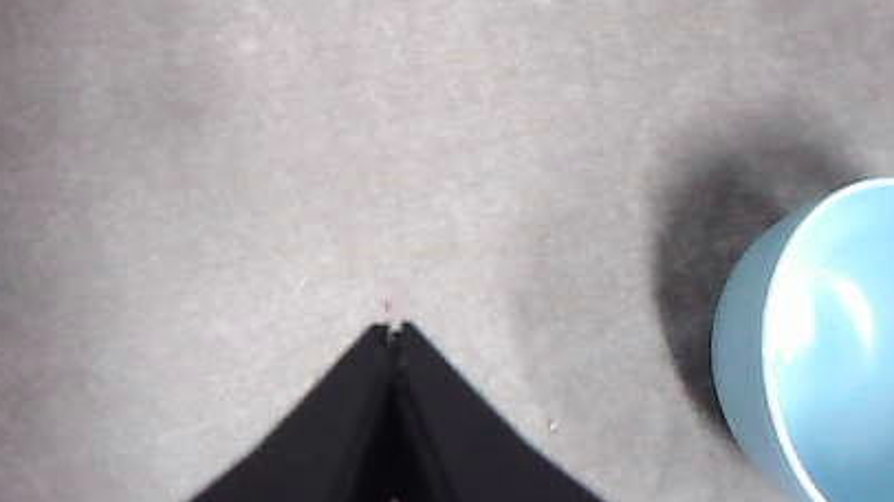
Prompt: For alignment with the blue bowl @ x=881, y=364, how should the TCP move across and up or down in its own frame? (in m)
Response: right 0.178, then down 0.129

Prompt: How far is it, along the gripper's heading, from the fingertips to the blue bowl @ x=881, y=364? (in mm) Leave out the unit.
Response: 211

